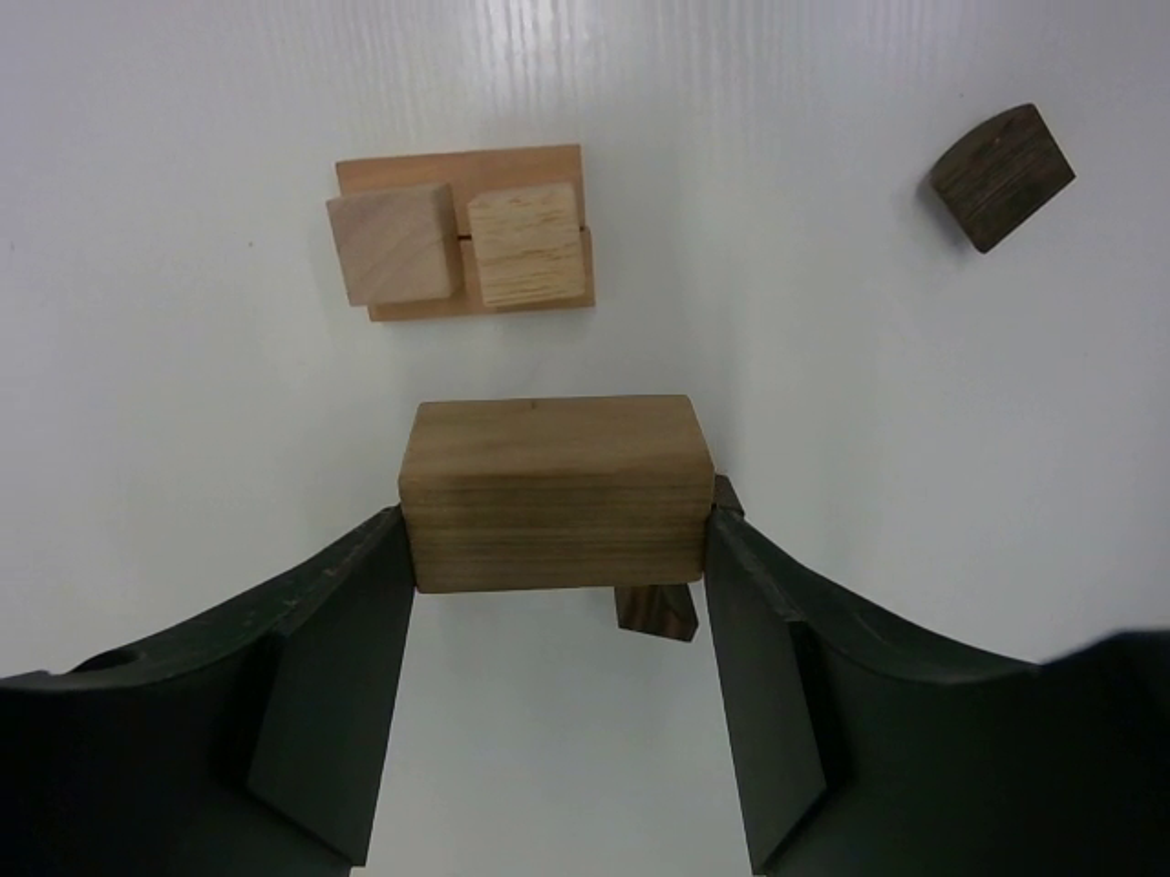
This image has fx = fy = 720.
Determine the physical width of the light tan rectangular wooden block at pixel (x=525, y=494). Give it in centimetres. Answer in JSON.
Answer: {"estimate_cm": 4.0}
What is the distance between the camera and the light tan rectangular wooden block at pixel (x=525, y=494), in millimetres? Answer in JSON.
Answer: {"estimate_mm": 137}
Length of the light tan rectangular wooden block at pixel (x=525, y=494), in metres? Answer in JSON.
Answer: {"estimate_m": 0.060}
